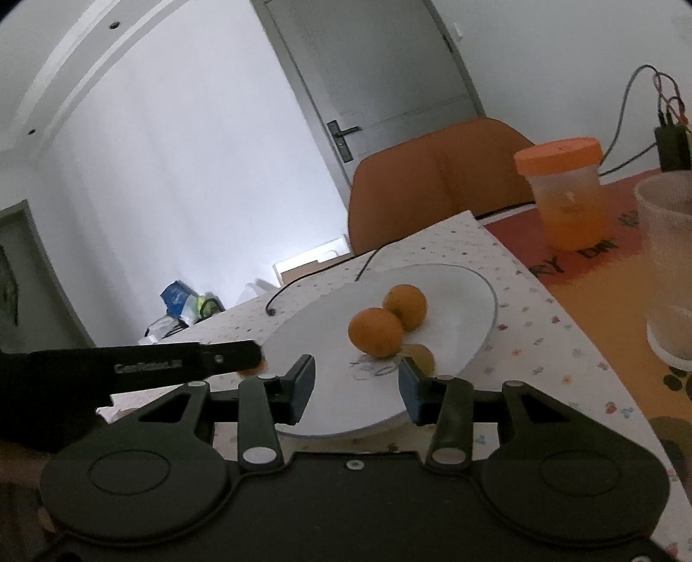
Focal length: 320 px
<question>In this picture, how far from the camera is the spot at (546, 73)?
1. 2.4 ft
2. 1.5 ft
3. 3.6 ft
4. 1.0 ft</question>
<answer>1.</answer>
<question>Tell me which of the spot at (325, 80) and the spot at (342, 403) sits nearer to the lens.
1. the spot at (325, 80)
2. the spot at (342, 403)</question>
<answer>2.</answer>
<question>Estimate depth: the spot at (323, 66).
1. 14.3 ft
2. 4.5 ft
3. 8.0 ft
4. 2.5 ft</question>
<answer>2.</answer>
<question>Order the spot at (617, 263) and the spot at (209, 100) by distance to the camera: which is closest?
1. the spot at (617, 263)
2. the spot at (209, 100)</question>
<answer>1.</answer>
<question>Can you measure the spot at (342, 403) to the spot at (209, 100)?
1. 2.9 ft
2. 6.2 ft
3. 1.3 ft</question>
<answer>2.</answer>
